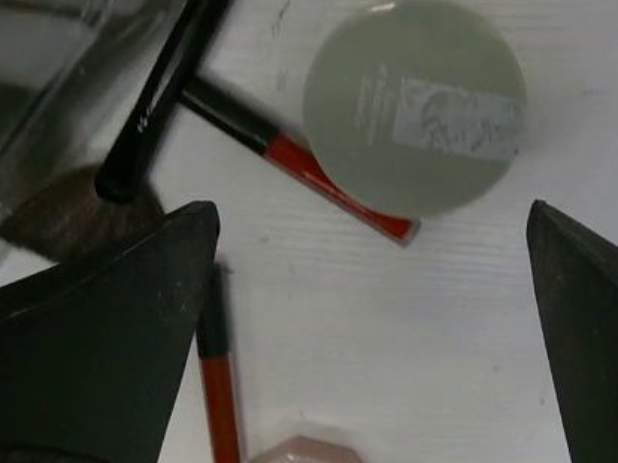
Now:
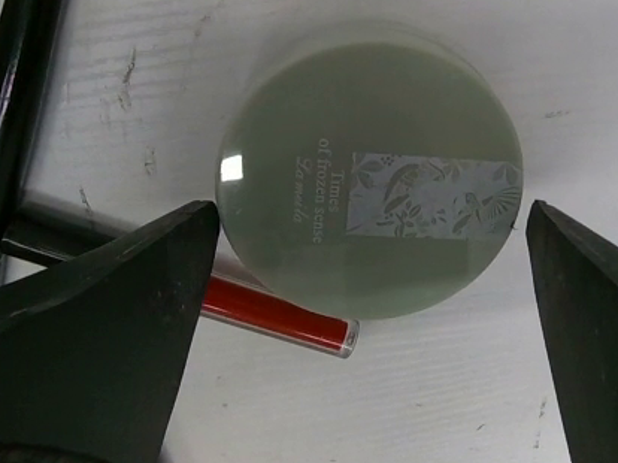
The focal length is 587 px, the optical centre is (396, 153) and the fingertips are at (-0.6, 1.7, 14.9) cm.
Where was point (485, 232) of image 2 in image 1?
[495, 152]
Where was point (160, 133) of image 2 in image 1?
[293, 57]
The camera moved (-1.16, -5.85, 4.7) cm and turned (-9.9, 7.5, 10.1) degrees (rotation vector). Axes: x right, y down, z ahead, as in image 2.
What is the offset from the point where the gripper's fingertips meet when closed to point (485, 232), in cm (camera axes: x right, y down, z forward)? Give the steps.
In image 1: (495, 152)
Lens distortion: small
Without the rotation = (495, 152) rotated by (9.9, -7.5, -10.1) degrees = (408, 40)
Shift in y = 40 − 232 = -192 px
Pixels from centre = 40 − 153 = -113 px
Depth = (focal length × move down − pixels from centre × move ahead) / shift = (587 × (-5.85) − (-113) × 4.7) / (-192) = (-3433.95 − (-531.1)) / (-192) = -2902.85 / (-192) = 15.1 cm
Right of the camera = (x − centre x) × depth / focal length = (485 − 396) × 15.1 / 587 = 2.3 cm
Down from the camera = (y − centre y) × depth / focal length = (232 − 153) × 15.1 / 587 = 2.0 cm
Offset = (right, down, depth) − fingertips = (2.3, 2.0, 15.1) − (-0.6, 1.7, 14.9) = (2.9, 0.3, 0.2) cm
Would closing now pinch that exact spot? maybe
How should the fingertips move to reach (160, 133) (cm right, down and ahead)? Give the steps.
In image 1: (293, 57)
Lens distortion: small
Without the rotation = (293, 57) rotated by (9.9, -7.5, -10.1) degrees = (179, -28)
Shift in y = -28 − 133 = -161 px
Pixels from centre = -28 − 153 = -181 px
Depth = (focal length × move down − pixels from centre × move ahead) / shift = (587 × (-5.85) − (-181) × 4.7) / (-161) = (-3433.95 − (-850.7)) / (-161) = -2583.25 / (-161) = 16.0 cm
Right of the camera = (x − centre x) × depth / focal length = (160 − 396) × 16.0 / 587 = -6.4 cm
Down from the camera = (y − centre y) × depth / focal length = (133 − 153) × 16.0 / 587 = -0.5 cm
Offset = (right, down, depth) − fingertips = (-6.4, -0.5, 16.0) − (-0.6, 1.7, 14.9) = (-5.8, -2.2, 1.1) cm
Would closing now pinch that exact spot? no
